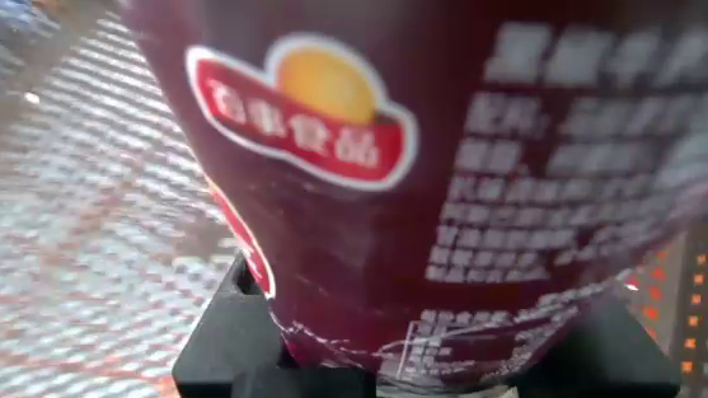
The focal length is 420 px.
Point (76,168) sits 26.2 centimeters from the camera.
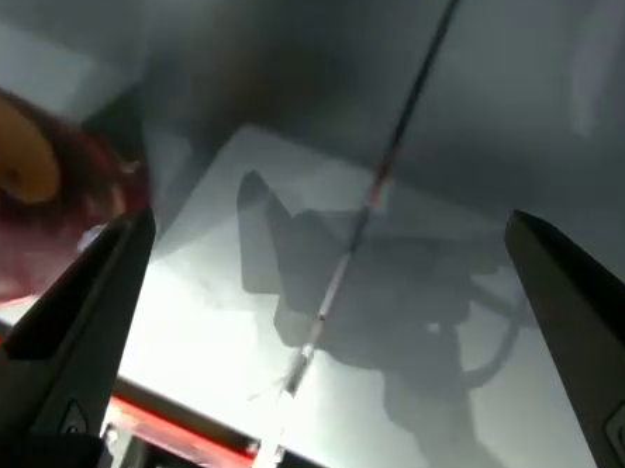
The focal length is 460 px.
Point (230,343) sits 19.6 centimeters from the camera.
